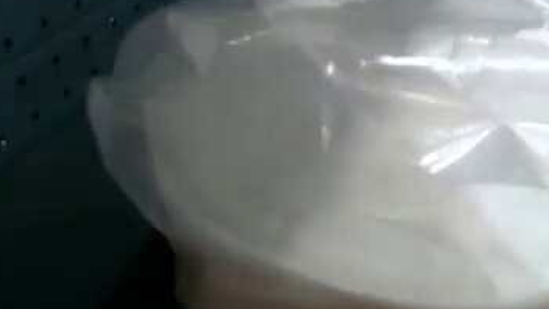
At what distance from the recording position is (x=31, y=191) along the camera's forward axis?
12.59 inches

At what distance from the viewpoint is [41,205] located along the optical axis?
31.4 cm

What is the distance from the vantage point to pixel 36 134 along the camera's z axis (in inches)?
13.42

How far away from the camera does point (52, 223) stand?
1.008ft

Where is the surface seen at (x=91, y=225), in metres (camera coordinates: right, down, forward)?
(-0.100, 0.040, 0.309)

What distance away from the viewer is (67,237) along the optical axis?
0.302 m

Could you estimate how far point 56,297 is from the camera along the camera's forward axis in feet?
0.912

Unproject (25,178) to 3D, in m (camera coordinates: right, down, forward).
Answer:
(-0.140, 0.014, 0.325)

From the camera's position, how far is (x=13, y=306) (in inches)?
10.71

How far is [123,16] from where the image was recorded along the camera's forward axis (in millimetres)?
376

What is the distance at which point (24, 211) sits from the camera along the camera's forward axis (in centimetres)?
31.0

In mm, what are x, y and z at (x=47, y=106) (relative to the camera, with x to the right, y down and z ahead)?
(-136, -29, 344)
